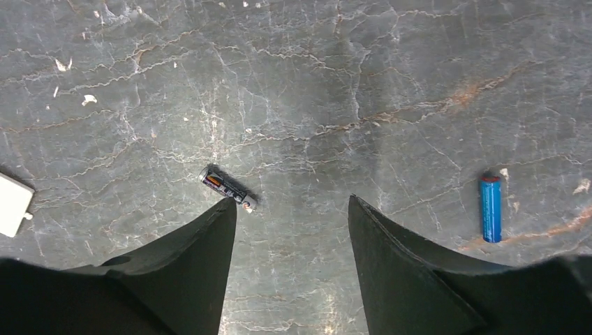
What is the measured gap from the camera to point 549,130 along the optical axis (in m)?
0.176

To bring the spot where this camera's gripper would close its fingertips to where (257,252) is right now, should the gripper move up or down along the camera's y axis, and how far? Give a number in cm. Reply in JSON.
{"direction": "down", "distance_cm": 4.5}

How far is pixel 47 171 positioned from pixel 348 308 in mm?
241

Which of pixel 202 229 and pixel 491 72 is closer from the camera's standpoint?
pixel 202 229

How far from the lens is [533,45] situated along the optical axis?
0.535 feet

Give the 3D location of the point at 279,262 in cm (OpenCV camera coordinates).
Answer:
(-1.1, 6.9, 22.0)

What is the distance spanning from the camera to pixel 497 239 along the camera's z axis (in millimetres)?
191

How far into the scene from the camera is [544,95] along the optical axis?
0.559 ft

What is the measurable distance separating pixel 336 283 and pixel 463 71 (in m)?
0.163

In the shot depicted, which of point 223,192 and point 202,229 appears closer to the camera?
point 202,229

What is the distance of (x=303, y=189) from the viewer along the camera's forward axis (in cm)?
20.1

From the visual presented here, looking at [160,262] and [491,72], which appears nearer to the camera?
[160,262]

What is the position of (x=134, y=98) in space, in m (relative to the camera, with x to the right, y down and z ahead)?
(-0.102, -0.045, 0.191)

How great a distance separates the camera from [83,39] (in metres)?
0.183

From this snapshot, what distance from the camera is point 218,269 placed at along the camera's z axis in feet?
0.367

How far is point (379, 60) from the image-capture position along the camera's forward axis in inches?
6.78

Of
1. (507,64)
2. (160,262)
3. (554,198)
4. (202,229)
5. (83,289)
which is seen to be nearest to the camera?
(83,289)

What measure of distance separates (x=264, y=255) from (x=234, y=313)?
62 millimetres

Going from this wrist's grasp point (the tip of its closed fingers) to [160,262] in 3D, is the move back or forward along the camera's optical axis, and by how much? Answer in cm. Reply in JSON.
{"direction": "back", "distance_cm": 7.7}

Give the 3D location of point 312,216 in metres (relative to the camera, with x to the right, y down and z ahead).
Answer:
(0.012, 0.033, 0.207)

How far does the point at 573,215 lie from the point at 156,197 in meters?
0.276

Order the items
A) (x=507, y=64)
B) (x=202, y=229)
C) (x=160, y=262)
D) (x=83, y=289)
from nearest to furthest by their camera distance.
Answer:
(x=83, y=289)
(x=160, y=262)
(x=202, y=229)
(x=507, y=64)

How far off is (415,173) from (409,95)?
49 mm

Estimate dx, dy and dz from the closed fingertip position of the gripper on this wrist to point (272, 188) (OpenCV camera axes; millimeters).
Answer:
(-13, -3, 53)

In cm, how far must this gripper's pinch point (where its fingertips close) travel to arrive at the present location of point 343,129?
6.4

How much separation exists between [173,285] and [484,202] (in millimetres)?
187

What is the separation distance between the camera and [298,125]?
188 millimetres
